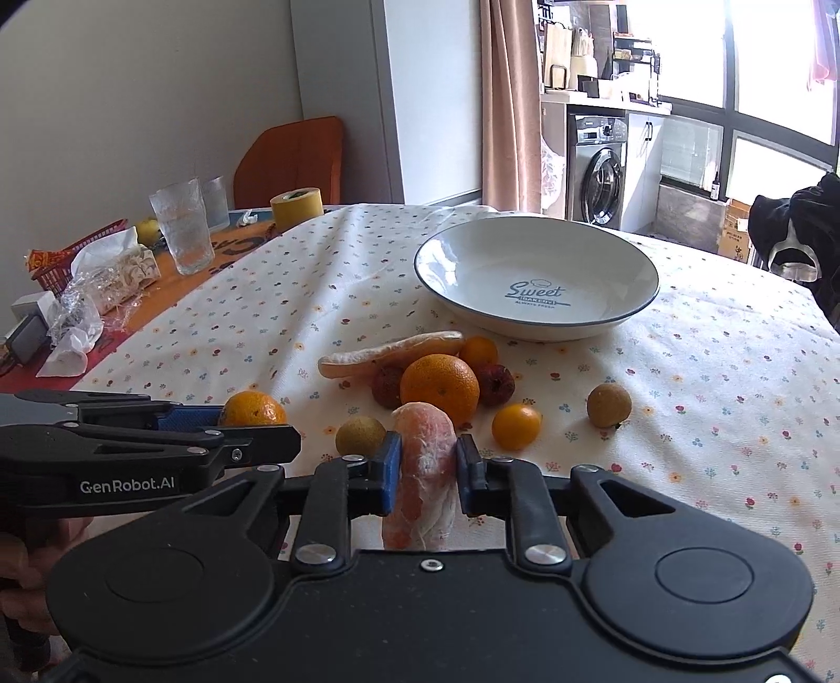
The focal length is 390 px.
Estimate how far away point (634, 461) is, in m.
0.189
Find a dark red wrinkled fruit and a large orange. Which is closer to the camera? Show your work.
Dark red wrinkled fruit: at (386, 382), depth ≈ 23.5 cm
Large orange: at (441, 380), depth ≈ 20.7 cm
Comparison: 20.7 < 23.5
Closer: large orange
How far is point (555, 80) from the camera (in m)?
1.362
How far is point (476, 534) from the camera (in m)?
0.167
